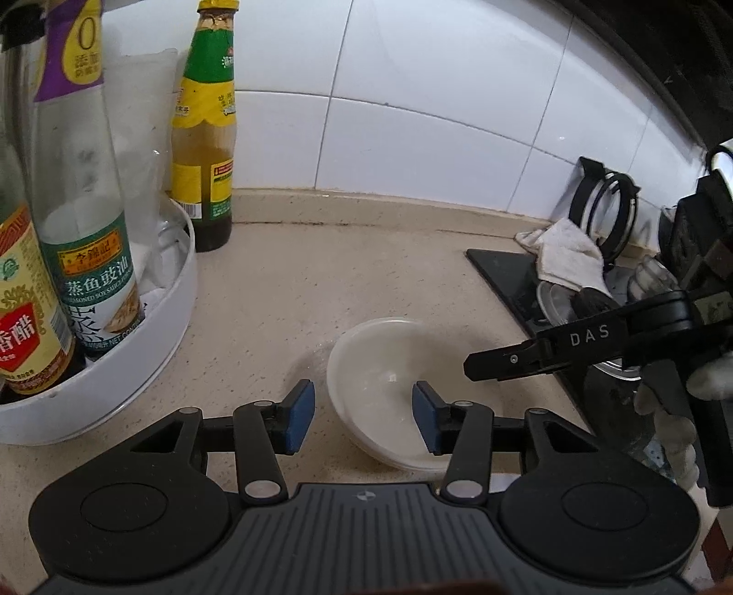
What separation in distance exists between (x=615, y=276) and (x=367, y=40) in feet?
2.068

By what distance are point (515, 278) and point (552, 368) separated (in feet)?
1.005

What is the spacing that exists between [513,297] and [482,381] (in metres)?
0.229

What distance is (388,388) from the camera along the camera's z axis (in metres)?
0.207

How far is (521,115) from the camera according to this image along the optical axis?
0.413 meters

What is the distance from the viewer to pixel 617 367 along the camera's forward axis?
32.4 cm

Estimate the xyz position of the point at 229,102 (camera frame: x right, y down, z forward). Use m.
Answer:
(-0.124, -0.191, 0.259)

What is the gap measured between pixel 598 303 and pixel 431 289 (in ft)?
0.810

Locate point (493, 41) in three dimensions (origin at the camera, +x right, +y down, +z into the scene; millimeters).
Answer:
(172, -352, 325)

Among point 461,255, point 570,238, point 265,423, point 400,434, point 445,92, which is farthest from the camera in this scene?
point 570,238

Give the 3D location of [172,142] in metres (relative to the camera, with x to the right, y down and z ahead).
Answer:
(-0.184, -0.159, 0.264)

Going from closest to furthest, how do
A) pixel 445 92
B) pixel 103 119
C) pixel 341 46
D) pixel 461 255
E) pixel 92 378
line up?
pixel 103 119, pixel 92 378, pixel 341 46, pixel 445 92, pixel 461 255

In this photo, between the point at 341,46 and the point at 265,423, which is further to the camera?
the point at 341,46

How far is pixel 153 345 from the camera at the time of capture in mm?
198

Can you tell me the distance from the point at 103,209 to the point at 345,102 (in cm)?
30.7

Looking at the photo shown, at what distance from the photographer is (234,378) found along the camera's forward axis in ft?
0.783

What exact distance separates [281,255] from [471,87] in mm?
333

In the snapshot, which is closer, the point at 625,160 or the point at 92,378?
the point at 92,378

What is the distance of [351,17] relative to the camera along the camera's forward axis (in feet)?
0.914

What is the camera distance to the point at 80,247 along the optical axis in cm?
13.7

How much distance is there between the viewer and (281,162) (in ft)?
1.259

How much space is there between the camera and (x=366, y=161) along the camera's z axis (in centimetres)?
41.5

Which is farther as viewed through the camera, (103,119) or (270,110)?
(270,110)
